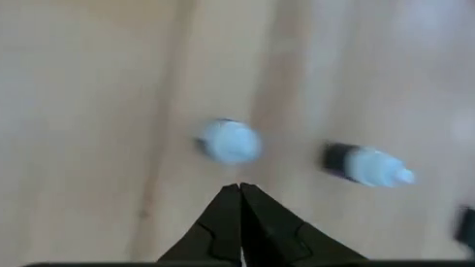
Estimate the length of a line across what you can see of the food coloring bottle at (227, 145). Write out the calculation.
True size ~ 1.9 cm
Opposite edges: (224, 162), (234, 120)
Size in pixels = sqrt((234 - 224)**2 + (162 - 120)**2) = 43 px
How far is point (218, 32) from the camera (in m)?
0.160
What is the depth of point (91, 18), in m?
0.143
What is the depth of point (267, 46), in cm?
16.7
